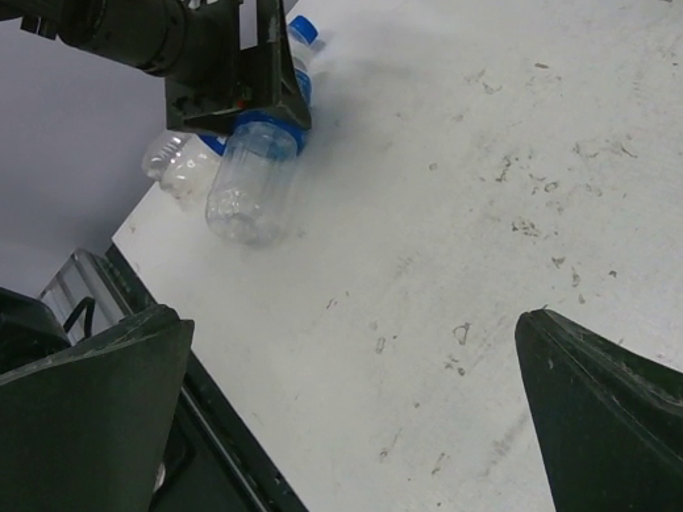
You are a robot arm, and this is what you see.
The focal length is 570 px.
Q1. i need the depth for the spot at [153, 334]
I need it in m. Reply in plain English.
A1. The range from the camera to the spot at [153, 334] is 0.128 m.

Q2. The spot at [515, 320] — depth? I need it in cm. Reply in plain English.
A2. Seen from the camera, the spot at [515, 320] lies at a depth of 33.8 cm.

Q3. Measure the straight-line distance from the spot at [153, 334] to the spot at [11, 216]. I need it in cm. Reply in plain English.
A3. The distance separating the spot at [153, 334] and the spot at [11, 216] is roughly 63.8 cm.

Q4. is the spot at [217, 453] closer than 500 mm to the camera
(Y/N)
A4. Y.

